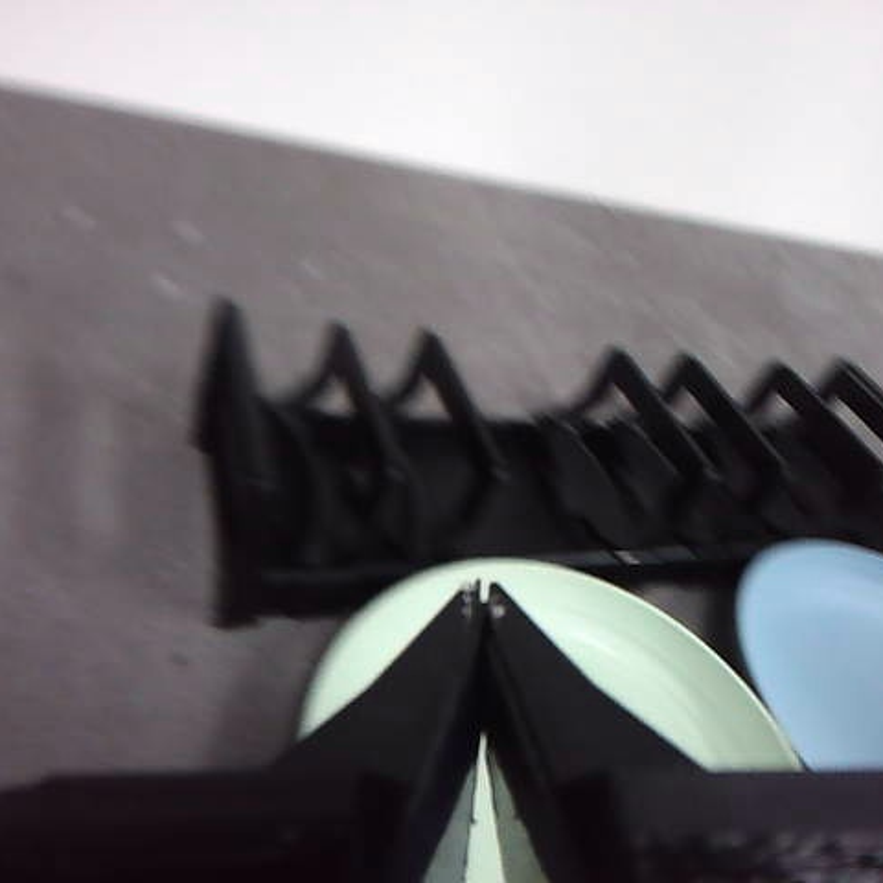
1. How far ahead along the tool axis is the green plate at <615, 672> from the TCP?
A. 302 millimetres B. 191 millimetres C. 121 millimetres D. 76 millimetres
B
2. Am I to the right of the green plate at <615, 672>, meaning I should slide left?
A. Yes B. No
B
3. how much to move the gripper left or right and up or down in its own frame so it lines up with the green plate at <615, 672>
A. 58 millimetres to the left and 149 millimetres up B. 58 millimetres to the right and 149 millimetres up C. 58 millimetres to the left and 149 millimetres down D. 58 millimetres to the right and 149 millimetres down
D
